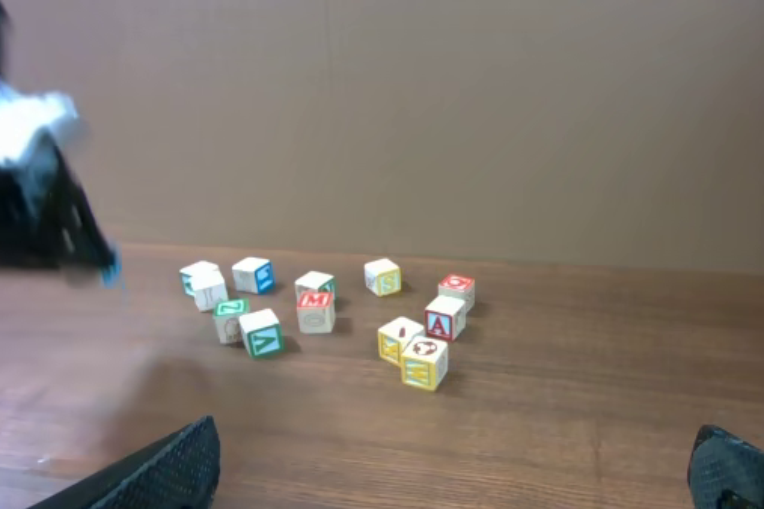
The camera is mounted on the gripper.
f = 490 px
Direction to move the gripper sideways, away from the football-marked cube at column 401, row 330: right.
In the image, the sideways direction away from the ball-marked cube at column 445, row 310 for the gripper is right.
